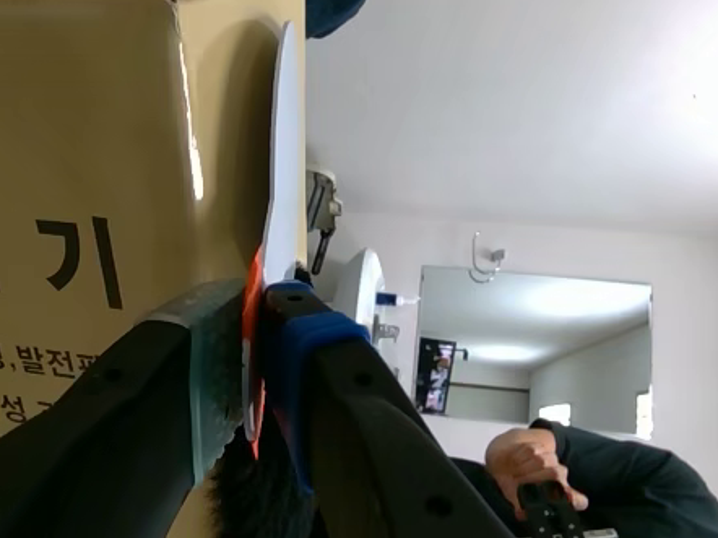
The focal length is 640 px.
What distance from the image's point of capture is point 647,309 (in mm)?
2480

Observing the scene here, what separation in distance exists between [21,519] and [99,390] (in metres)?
0.022

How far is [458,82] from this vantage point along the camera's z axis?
172.2 cm

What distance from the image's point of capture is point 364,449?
7.4 centimetres

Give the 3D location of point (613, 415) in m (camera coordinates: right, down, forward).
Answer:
(1.022, 0.593, 2.608)

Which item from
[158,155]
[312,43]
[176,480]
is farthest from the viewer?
[312,43]

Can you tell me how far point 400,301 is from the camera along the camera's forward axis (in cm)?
254.5

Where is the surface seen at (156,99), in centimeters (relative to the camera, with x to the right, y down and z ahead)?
(-3.5, -2.9, 10.7)

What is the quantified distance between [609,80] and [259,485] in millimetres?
1708

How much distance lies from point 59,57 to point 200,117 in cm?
2.6

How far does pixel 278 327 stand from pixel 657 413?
256.2cm

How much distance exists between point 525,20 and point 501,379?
1917 mm

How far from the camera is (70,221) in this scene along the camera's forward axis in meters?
0.120

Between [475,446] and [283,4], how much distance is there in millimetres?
2626

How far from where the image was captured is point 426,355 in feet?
9.644

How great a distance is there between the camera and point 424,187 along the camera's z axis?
236.5cm

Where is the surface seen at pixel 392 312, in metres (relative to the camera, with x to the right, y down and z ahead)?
(0.129, 0.177, 2.561)

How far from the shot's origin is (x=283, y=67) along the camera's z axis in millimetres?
150

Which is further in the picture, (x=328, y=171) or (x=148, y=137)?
(x=328, y=171)

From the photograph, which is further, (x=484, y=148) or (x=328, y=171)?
(x=328, y=171)

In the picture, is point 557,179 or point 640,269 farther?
point 640,269

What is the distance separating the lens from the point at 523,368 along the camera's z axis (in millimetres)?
3058

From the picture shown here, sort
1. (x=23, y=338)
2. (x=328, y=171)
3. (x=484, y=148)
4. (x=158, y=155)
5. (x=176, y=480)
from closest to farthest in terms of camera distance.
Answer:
(x=176, y=480) → (x=158, y=155) → (x=23, y=338) → (x=484, y=148) → (x=328, y=171)
